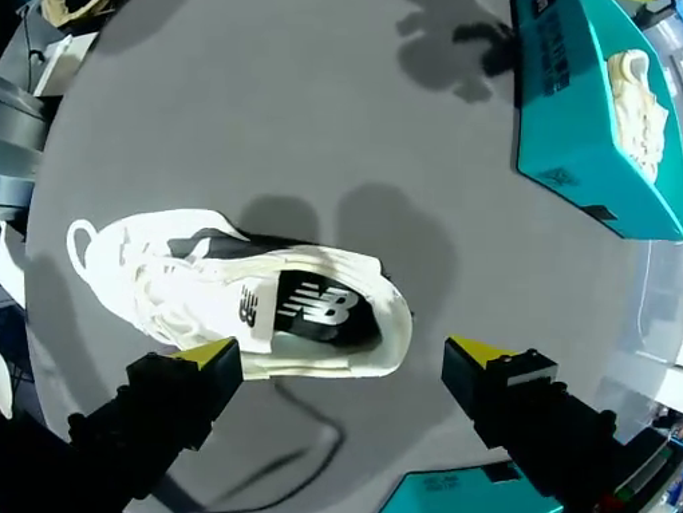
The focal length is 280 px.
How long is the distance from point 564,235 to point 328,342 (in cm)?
31.7

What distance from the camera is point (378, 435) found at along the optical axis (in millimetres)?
277

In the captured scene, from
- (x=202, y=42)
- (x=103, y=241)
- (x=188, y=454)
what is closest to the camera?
(x=103, y=241)

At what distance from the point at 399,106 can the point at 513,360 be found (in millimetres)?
259

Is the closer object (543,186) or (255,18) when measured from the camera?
(255,18)

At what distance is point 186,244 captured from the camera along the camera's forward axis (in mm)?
186

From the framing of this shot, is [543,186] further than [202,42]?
Yes

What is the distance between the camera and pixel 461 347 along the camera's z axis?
3.63 inches

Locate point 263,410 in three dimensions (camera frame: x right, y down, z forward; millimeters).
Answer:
(-83, 165, 263)

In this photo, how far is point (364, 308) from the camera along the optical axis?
0.711 ft

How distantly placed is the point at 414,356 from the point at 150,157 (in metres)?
0.343

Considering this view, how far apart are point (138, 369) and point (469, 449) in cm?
39.8

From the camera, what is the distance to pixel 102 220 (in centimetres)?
23.1

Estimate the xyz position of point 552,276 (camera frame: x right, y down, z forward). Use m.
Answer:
(0.263, 0.029, 0.284)

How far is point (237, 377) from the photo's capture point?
0.103 m

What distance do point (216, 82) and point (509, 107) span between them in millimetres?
337

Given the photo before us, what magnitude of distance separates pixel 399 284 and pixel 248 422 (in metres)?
0.222

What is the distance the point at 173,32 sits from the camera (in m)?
0.220

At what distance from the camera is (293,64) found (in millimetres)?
241

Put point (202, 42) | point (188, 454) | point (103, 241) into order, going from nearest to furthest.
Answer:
point (103, 241) → point (202, 42) → point (188, 454)

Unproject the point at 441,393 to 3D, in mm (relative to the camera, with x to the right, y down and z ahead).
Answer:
(111, 155, 279)

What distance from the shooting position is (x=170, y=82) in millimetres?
228

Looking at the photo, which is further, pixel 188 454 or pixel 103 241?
pixel 188 454
